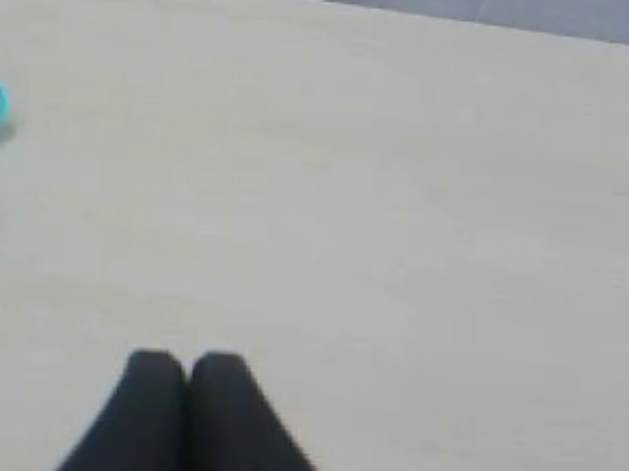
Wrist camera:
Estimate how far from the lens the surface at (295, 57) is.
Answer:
60.9 centimetres
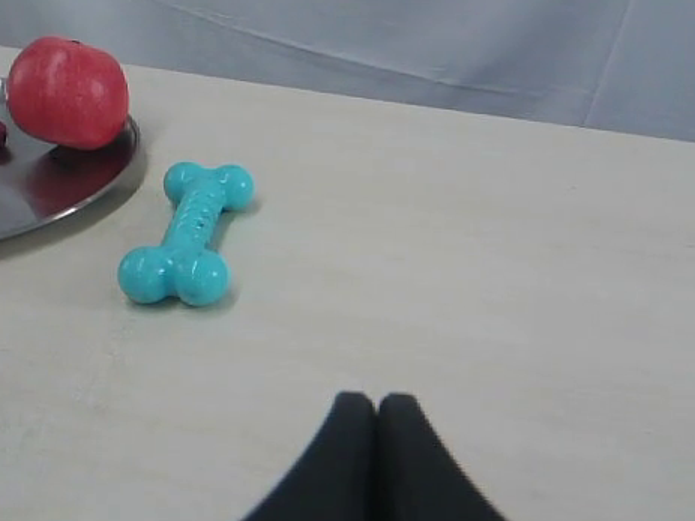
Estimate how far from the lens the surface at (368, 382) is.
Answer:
37.8 centimetres
